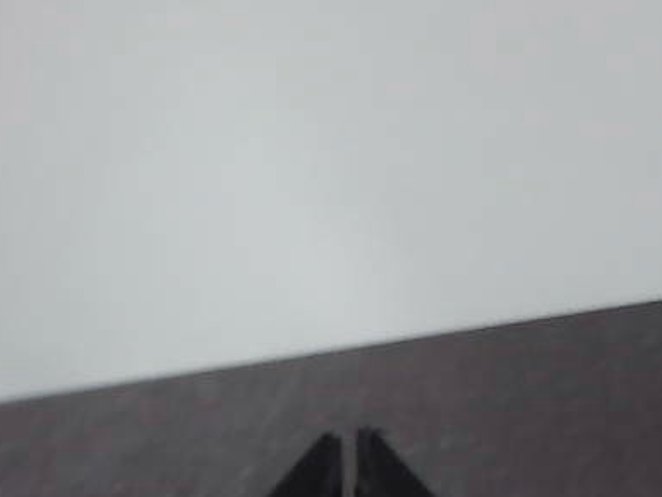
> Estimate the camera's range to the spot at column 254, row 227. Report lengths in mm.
775
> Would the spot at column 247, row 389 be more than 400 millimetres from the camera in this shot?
Yes
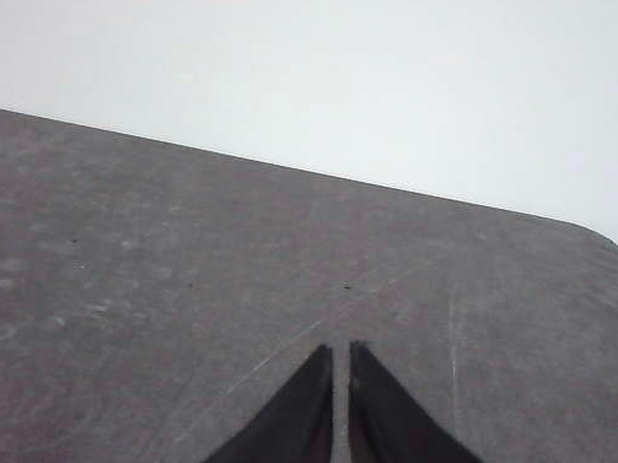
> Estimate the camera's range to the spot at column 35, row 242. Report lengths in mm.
444
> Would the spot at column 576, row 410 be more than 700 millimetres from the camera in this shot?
No
